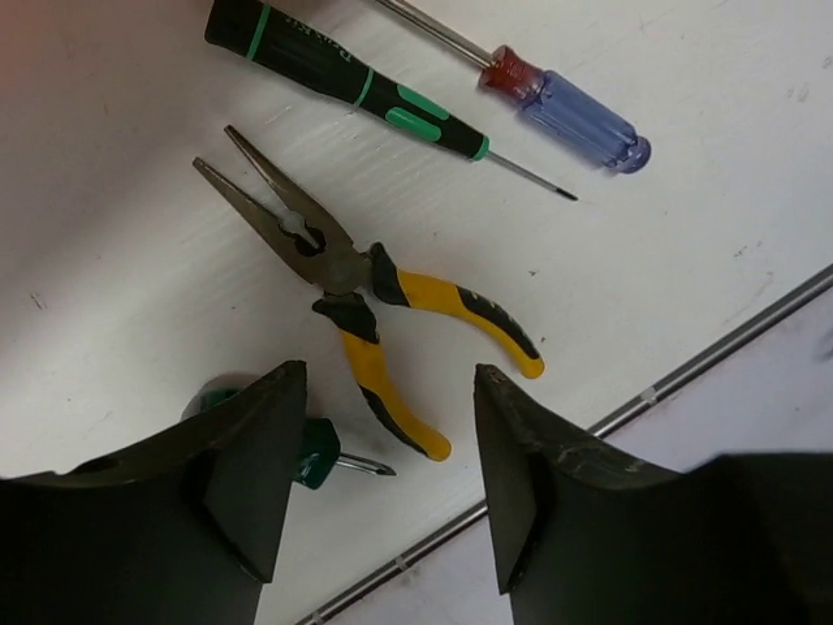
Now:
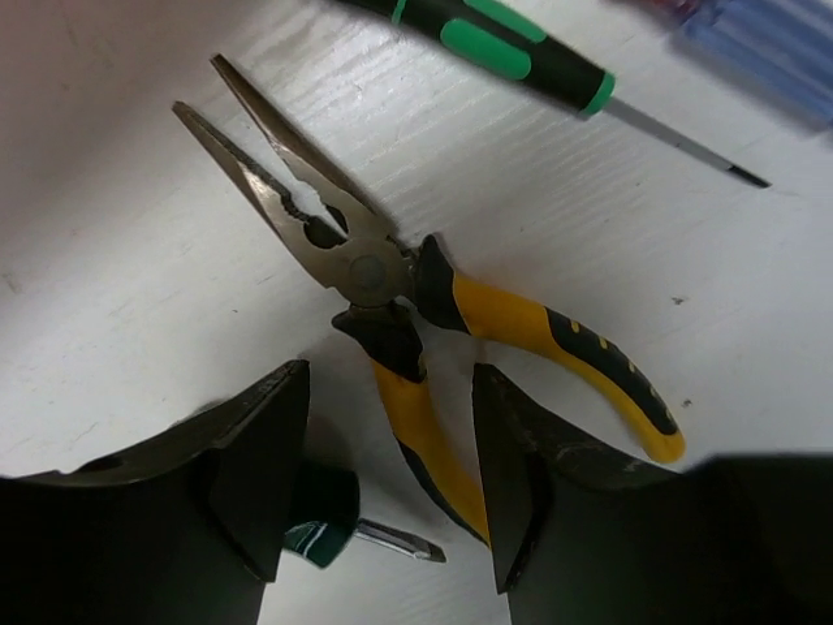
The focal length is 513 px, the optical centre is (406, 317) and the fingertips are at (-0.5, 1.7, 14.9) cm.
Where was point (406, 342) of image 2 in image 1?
[367, 316]
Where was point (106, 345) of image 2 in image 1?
[121, 346]
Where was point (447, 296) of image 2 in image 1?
[395, 283]
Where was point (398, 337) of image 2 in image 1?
[362, 314]
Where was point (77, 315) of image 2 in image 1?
[96, 324]
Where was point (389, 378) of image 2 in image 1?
[355, 343]
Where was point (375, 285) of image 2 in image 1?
[346, 280]
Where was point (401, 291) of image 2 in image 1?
[362, 282]
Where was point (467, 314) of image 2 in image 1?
[409, 294]
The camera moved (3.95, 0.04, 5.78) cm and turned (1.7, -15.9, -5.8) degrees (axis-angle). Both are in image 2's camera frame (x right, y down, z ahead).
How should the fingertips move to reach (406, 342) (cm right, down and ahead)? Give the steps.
Same point in image 1: (367, 316)
Lens distortion: small
With the camera's turn undone = (367, 316) rotated by (-1.7, 15.9, 5.8) degrees = (510, 335)
Shift in x = 510 - 406 = 104 px
Pixels from centre = 510 - 406 = 104 px
Depth = (focal length * move right - pixels from centre * move ahead) / shift = (513 * 3.95 - 104 * 5.78) / 104 = (2026.35 - 601.12) / 104 = 1425.23 / 104 = 13.7 cm
Right of the camera = (x - centre x) * depth / focal length = (406 - 406) * 13.7 / 513 = 0.0 cm
Down from the camera = (y - centre y) * depth / focal length = (342 - 317) * 13.7 / 513 = 0.7 cm
Offset = (right, down, depth) - fingertips = (0.0, 0.7, 13.7) - (-0.5, 1.7, 14.9) = (0.5, -1.0, -1.2) cm
Between the fingers? maybe
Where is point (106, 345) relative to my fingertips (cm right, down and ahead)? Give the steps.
Same point in image 1: (121, 346)
Lens distortion: small
With the camera's turn undone = (121, 346) rotated by (-1.7, 15.9, 5.8) degrees = (284, 338)
Shift in x = 284 - 106 = 178 px
Pixels from centre = 284 - 406 = -122 px
Depth = (focal length * move right - pixels from centre * move ahead) / shift = (513 * 3.95 - (-122) * 5.78) / 178 = (2026.35 - (-705.16)) / 178 = 2731.51 / 178 = 15.3 cm
Right of the camera = (x - centre x) * depth / focal length = (106 - 406) * 15.3 / 513 = -8.9 cm
Down from the camera = (y - centre y) * depth / focal length = (345 - 317) * 15.3 / 513 = 0.8 cm
Offset = (right, down, depth) - fingertips = (-8.9, 0.8, 15.3) - (-0.5, 1.7, 14.9) = (-8.4, -0.9, 0.4) cm
Between the fingers? no
